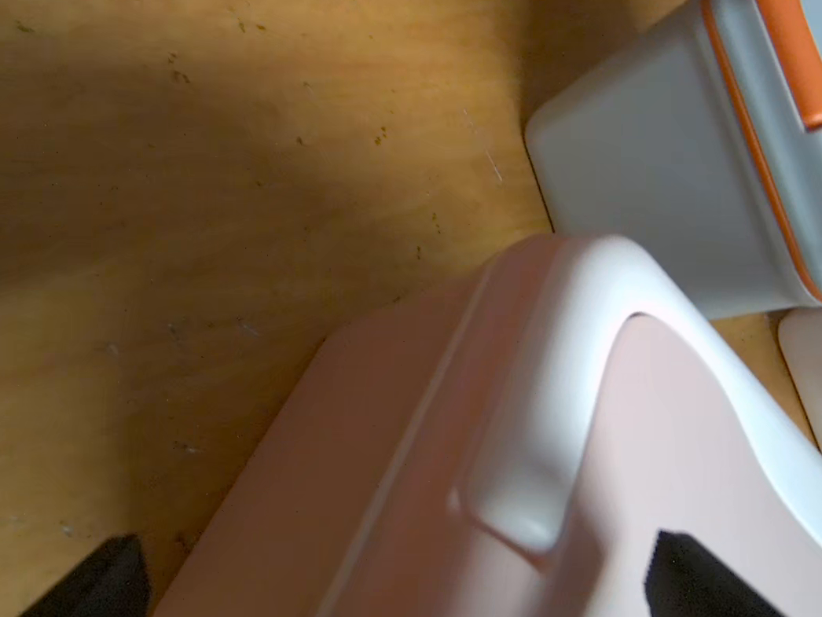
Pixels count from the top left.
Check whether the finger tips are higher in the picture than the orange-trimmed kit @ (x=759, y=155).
no
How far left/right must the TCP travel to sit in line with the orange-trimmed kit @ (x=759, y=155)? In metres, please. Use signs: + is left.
-0.170
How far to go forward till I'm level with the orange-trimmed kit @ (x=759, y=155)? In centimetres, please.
17.5
